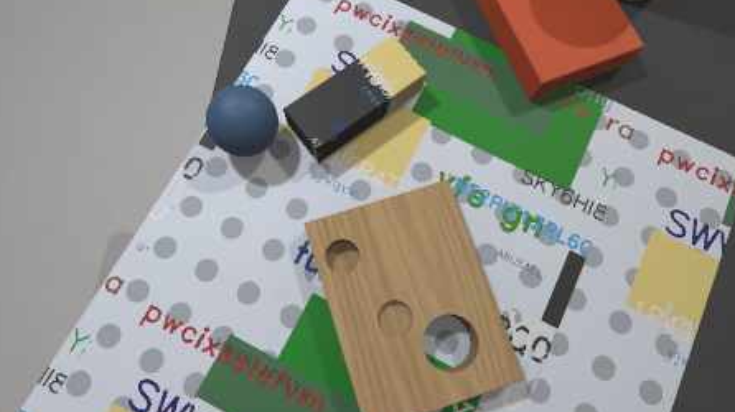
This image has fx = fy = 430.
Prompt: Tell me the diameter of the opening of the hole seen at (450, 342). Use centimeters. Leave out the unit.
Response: 3.3

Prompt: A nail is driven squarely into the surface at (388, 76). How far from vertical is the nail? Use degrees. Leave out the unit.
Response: 0

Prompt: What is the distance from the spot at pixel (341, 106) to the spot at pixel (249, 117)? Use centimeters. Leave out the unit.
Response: 5.9

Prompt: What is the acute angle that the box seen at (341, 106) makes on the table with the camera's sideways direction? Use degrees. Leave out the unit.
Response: 38

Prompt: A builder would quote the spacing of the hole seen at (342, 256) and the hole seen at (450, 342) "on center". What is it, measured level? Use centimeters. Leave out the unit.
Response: 8.1

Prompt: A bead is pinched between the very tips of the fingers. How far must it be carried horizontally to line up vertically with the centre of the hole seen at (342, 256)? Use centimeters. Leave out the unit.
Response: 7.8

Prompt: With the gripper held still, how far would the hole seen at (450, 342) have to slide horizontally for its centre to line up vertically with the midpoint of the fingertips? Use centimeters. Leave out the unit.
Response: 3.9

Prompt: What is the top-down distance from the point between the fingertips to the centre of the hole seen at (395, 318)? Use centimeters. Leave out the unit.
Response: 3.5

